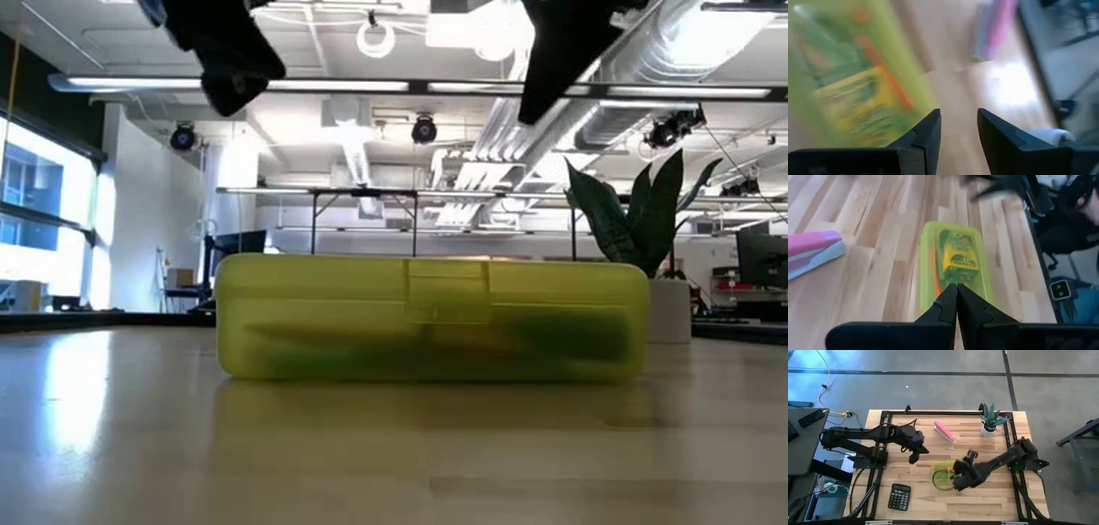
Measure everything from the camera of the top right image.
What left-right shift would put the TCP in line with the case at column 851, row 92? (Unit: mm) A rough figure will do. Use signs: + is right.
-136
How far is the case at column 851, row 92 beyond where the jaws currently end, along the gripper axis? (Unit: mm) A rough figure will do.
96
